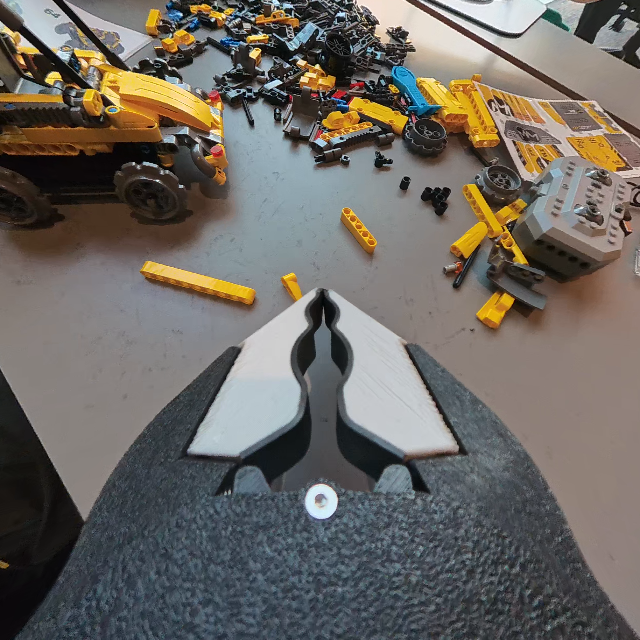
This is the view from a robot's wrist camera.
### What's the camera's distance to point (320, 306)? Use a full sentence.
Relative to the camera, point (320, 306) sits at a depth of 126 millimetres.

### Find the distance between point (296, 393) and the camera. Use a full sentence.
Relative to the camera, point (296, 393) sits at a depth of 78 millimetres.

### In the actual world, point (569, 150) is how far from point (421, 433)? Use a full sentence.
Measured in 3D, the distance from point (569, 150) to point (421, 433) is 379 millimetres.

### I want to know how far point (611, 44) is from point (296, 393). Use a full sentence.
The Euclidean distance from point (611, 44) to point (296, 393) measures 2831 millimetres.

### Estimate how far from the lens point (69, 182) is. Use a full sentence.
The photo places point (69, 182) at a depth of 184 millimetres.

### Am I right that point (569, 150) is closer to the camera than point (380, 346), or not?
No

### Tell me how far into the scene point (611, 44) sits, measured from the camera. Use a full sentence.
Seen from the camera, point (611, 44) lies at a depth of 1632 millimetres.

